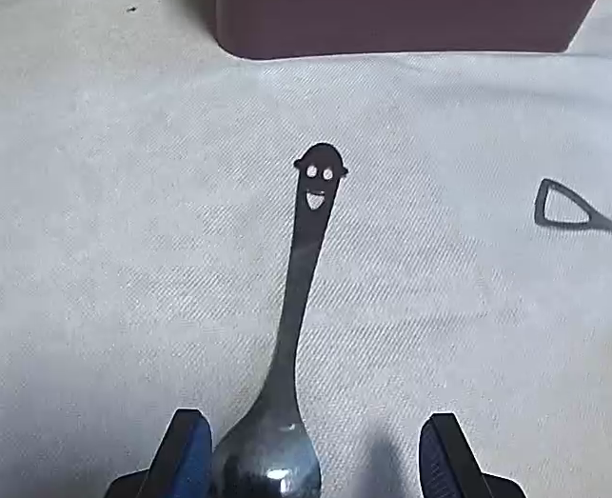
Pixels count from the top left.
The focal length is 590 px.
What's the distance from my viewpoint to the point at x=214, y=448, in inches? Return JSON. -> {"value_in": 5.6}
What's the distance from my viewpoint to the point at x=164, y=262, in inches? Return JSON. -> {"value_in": 6.8}
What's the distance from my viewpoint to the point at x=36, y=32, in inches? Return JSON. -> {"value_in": 9.0}
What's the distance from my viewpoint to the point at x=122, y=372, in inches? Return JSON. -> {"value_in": 6.0}
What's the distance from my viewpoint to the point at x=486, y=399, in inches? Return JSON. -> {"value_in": 6.2}
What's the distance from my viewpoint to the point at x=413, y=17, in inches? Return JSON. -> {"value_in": 8.9}
